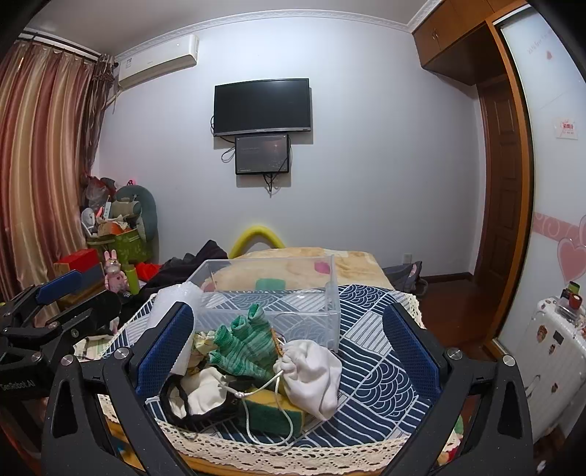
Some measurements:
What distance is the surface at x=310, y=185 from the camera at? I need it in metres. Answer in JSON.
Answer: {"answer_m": 1.62}
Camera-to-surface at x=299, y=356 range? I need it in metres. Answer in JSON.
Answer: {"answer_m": 0.21}
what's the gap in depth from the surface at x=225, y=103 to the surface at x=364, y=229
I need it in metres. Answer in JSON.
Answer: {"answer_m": 0.30}
